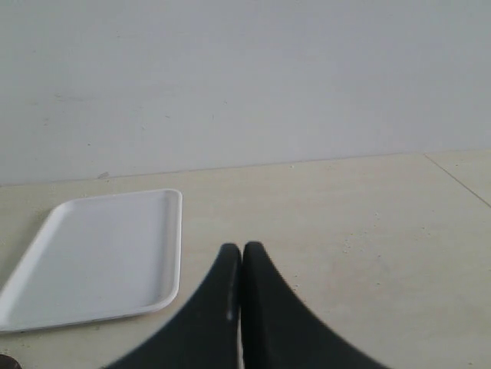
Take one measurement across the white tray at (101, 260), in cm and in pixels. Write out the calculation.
Physical size ≈ 19.3 cm
Edges: (16, 268), (179, 248)
Size in pixels = √((179 − 16)² + (268 − 248)²) = 164 px
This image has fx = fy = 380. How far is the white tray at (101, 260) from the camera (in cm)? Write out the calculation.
Depth = focal length × physical size ÷ size in pixels = 380 × 19.3 ÷ 164 = 44.7 cm
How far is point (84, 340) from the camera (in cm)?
36.4
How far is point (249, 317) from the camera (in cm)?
8.8
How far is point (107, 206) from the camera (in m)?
0.589
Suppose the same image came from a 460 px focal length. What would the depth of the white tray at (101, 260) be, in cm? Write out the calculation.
Depth = focal length × physical size ÷ size in pixels = 460 × 19.3 ÷ 164 = 54.1 cm
